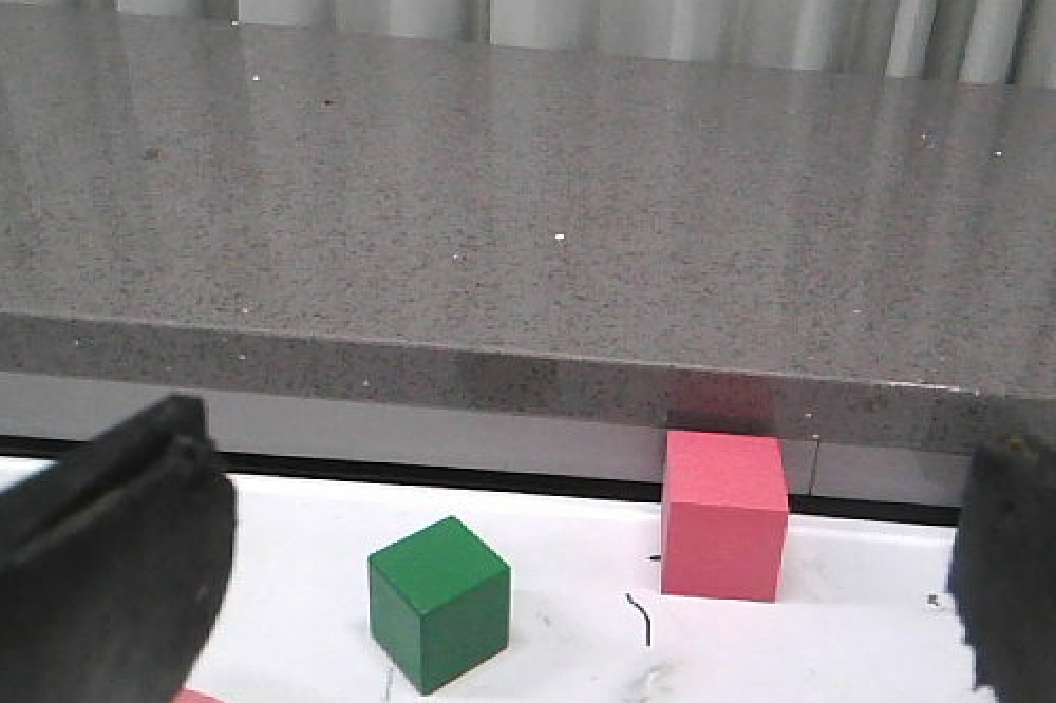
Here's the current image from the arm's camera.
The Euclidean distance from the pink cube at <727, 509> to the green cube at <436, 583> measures 14.3 cm.
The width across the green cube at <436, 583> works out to 7.1 cm.
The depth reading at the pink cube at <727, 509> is 50.7 cm.
